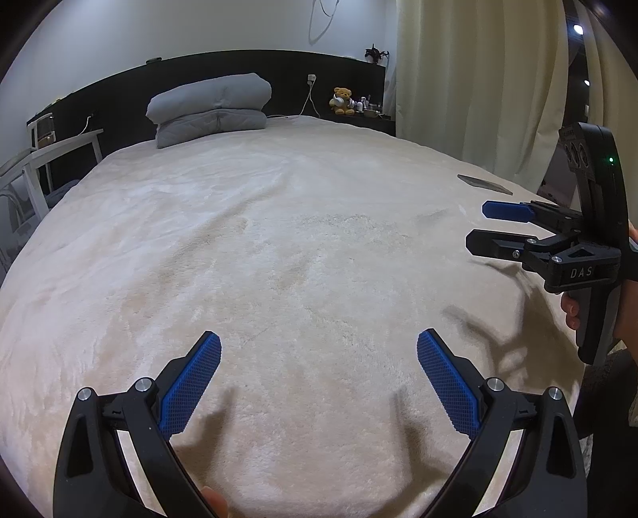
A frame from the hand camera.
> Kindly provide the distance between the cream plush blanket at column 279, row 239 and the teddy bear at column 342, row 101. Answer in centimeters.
189.9 centimeters
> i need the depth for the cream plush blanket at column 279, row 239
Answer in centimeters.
26.1 centimeters
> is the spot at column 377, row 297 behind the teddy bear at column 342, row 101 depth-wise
no
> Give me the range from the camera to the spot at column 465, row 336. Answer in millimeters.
165 millimeters
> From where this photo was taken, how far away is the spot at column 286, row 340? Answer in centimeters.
16.4 centimeters
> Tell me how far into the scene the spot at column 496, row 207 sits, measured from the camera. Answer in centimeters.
20.4 centimeters
